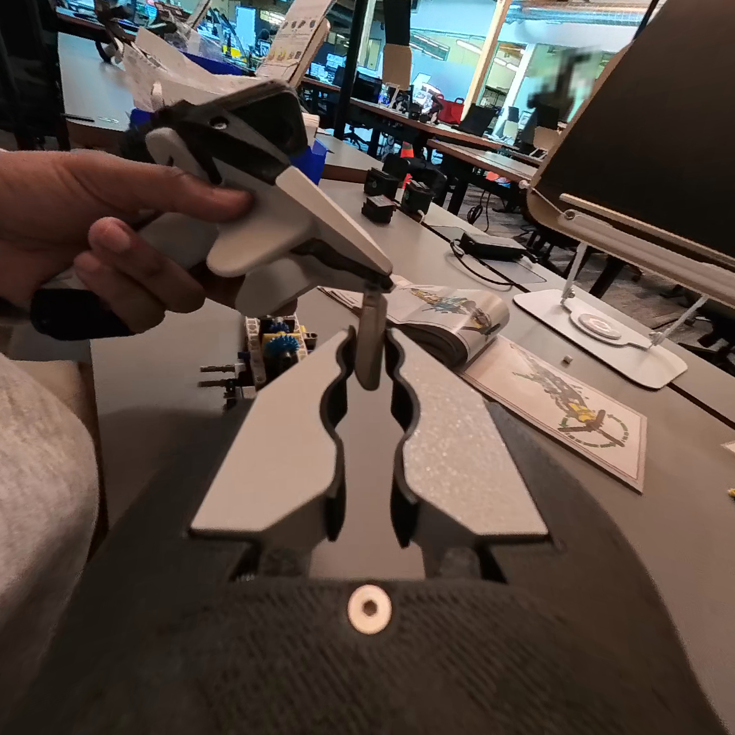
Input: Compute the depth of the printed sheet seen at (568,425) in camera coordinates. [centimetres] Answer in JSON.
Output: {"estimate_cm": 33.8}
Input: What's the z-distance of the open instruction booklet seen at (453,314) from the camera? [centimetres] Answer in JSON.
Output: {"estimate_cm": 37.1}
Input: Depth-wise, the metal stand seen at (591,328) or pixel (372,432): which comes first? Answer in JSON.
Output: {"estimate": "pixel (372,432)"}
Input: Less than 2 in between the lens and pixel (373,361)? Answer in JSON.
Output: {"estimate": false}
